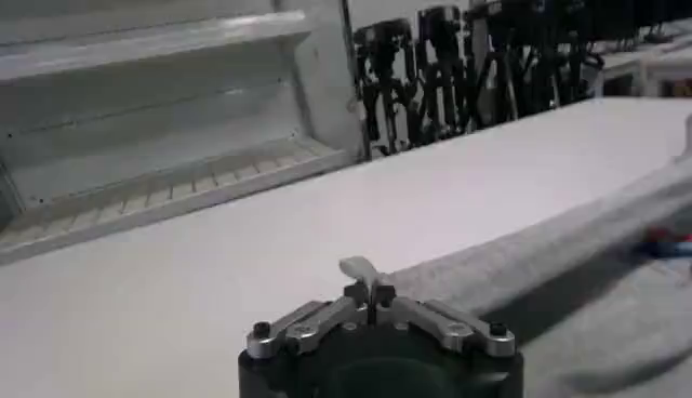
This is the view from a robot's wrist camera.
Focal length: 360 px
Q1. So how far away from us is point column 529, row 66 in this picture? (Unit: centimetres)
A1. about 143.3 centimetres

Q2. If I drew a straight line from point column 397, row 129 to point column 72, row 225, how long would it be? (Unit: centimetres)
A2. about 93.7 centimetres

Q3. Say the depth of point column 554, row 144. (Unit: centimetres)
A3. about 57.0 centimetres

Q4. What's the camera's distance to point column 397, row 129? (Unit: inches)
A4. about 46.8 inches

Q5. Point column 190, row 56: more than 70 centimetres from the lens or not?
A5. yes

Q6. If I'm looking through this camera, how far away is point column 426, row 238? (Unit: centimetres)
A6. about 37.2 centimetres

